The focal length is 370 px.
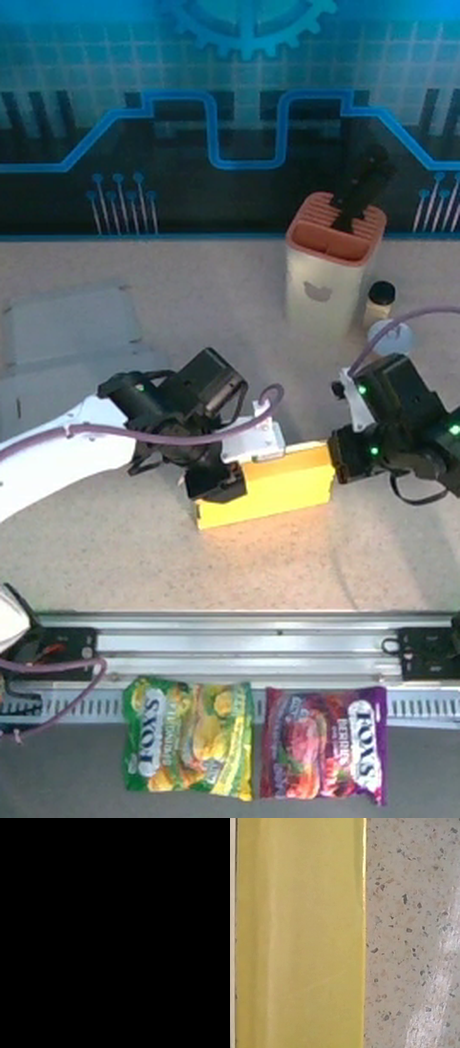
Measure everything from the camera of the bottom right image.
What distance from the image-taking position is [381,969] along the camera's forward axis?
21.6 cm

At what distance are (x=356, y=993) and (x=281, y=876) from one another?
0.028 meters

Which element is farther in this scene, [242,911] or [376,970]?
[376,970]

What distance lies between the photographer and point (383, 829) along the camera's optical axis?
0.220 metres

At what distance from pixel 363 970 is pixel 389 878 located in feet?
0.487

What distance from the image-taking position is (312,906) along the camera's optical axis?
74 millimetres

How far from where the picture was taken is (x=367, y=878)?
0.217 m

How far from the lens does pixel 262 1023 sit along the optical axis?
0.229 feet

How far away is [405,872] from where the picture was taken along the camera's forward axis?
221mm

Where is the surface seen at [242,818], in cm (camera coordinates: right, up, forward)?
(-2.0, 2.2, 7.1)

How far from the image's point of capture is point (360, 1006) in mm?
77

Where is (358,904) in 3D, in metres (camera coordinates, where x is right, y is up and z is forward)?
(0.003, 0.006, 0.078)

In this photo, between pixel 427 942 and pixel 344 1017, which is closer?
pixel 344 1017

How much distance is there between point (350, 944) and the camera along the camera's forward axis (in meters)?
0.077

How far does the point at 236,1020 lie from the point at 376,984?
0.499 ft

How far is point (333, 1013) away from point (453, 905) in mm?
166

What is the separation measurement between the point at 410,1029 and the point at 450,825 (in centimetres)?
11.9

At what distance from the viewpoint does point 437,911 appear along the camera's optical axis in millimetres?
223

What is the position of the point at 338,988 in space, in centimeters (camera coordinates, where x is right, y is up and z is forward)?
(-0.1, -1.1, 7.5)

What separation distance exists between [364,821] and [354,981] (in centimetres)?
3.3
